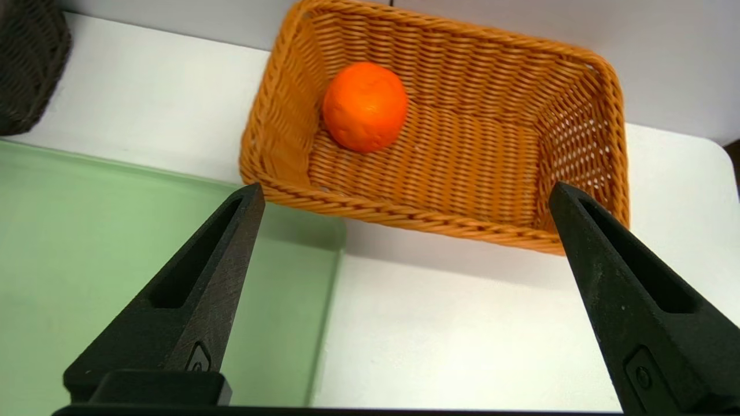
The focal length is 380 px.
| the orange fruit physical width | 6.9 cm |
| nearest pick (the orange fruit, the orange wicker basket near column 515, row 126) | the orange fruit |
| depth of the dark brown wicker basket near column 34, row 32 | 32.3 cm |
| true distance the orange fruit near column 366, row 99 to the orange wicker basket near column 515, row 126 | 17.5 cm |
